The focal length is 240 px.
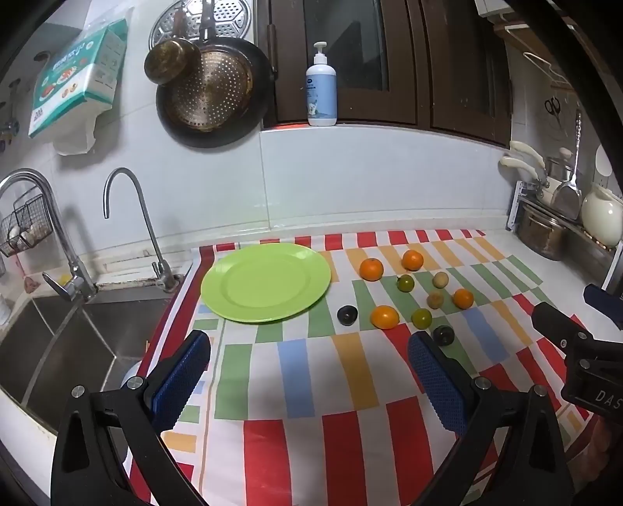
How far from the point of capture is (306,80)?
36.8cm

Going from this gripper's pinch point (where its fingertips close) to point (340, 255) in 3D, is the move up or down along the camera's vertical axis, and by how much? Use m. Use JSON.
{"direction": "up", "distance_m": 0.051}

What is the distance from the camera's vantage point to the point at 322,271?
1.313ft

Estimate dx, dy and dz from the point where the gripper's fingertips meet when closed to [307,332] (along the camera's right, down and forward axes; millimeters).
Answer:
(-2, 56, 178)

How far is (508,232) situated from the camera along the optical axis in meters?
0.543

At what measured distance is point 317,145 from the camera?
1.385ft

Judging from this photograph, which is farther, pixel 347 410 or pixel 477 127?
pixel 477 127

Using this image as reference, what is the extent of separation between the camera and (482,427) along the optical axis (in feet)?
0.132

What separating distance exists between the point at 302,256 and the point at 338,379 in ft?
0.831

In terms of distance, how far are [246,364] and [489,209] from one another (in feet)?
2.386

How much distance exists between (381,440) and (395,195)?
472 millimetres

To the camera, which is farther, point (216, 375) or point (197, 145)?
point (197, 145)

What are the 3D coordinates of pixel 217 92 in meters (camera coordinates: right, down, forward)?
(-0.153, -0.289, 0.304)

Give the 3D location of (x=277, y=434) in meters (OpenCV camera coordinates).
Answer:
(-0.030, 0.166, 0.189)

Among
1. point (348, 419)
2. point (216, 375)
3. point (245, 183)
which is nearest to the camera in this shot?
point (348, 419)

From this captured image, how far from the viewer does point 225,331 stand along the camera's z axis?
314 mm

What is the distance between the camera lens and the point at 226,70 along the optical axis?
28.3 cm

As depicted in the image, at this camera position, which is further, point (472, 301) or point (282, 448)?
point (472, 301)

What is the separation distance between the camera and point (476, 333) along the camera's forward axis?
27.2cm

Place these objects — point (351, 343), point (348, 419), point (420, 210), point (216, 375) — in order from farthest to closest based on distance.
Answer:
point (420, 210) → point (351, 343) → point (216, 375) → point (348, 419)

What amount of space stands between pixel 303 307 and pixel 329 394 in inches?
5.03

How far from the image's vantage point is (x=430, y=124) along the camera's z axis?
47.3cm

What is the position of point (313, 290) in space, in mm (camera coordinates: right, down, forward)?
(7, 40, 362)

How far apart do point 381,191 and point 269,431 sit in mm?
482

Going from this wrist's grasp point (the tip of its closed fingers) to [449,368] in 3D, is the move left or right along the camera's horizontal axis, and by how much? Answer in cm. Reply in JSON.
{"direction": "right", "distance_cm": 5.0}

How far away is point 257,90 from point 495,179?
2.107 ft

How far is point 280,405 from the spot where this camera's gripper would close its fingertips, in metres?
0.146
